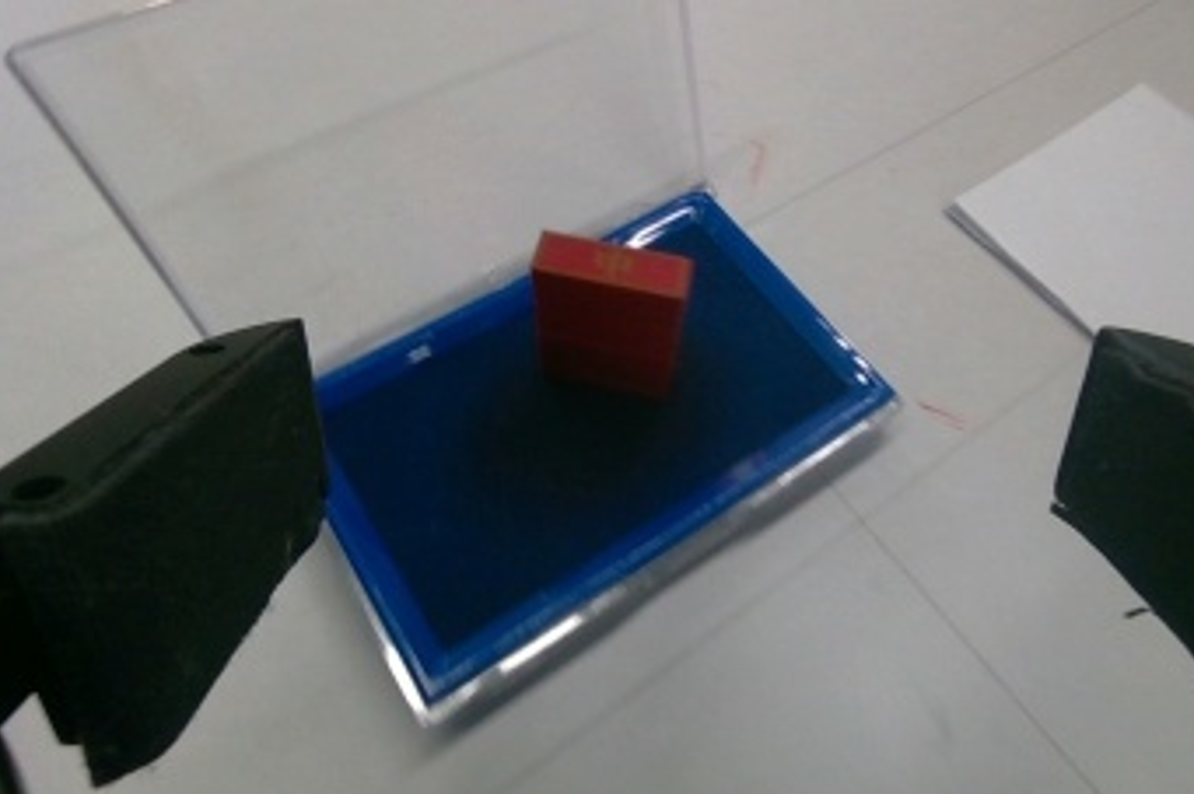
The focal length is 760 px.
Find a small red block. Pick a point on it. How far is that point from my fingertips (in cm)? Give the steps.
Where the fingertips would meet: at (674, 387), depth: about 10.8 cm
Small red block: at (607, 313), depth: about 16.2 cm
Ahead = object depth - fingertip depth = 16.2 - 10.8 = 5.4 cm
Right of the fingertips: about -1.2 cm
Down from the fingertips: about -1.8 cm
Total distance = sqrt(ahead^2 + right^2 + down^2) = sqrt(5.4^2 + (-1.2)^2 + (-1.8)^2) = 5.8 cm
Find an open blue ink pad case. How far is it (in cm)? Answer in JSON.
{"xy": [600, 473], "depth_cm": 17.9}
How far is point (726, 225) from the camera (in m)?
0.215
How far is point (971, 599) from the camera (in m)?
0.184
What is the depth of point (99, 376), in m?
0.200
